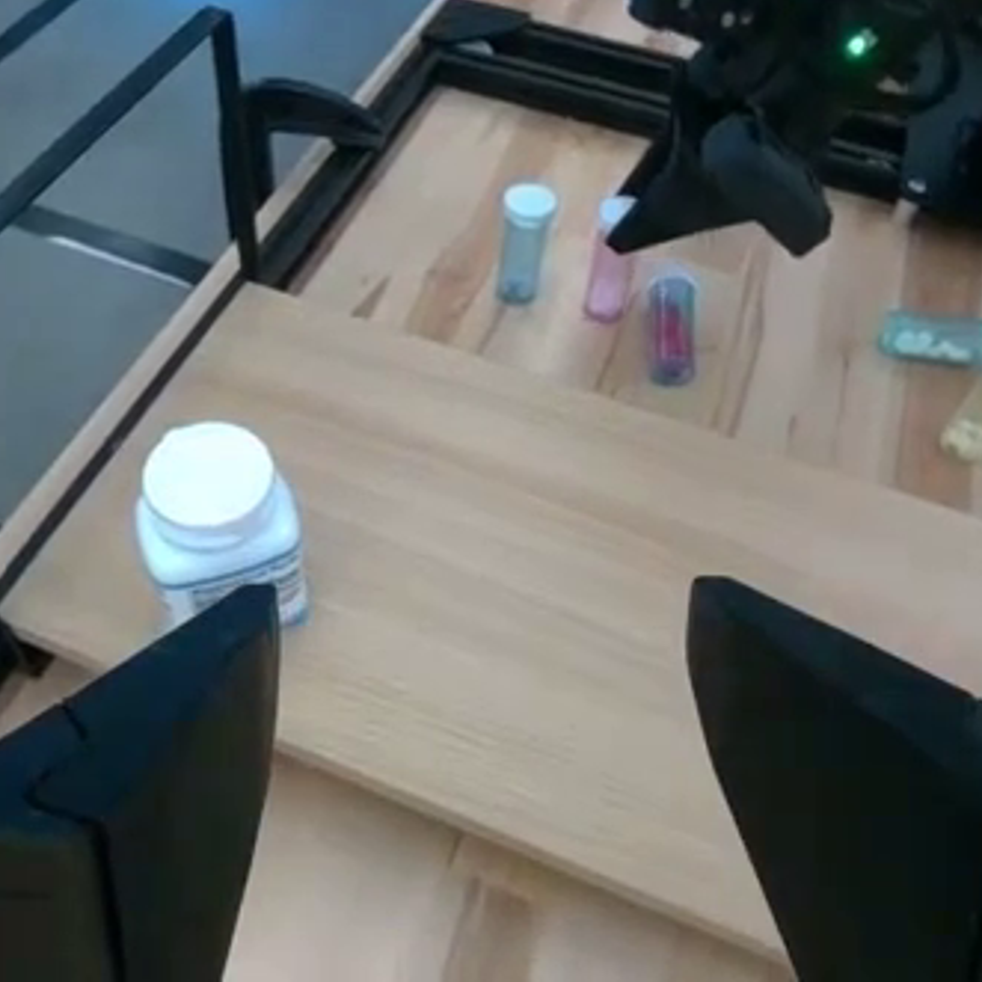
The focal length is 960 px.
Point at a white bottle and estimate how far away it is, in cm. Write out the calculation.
Position in the image: (218, 517)
Edges: (137, 534), (296, 519)
Span in the image = sqrt((296 - 137)^2 + (534 - 519)^2) = 160 px
Physical span ≈ 4.9 cm
Distance = focal length * physical span / span in the image = 960 * 4.9 / 160 = 29.4 cm
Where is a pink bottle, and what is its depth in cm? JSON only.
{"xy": [612, 268], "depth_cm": 51.4}
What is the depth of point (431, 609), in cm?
35.7
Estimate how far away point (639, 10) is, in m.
0.386
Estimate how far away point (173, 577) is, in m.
0.295
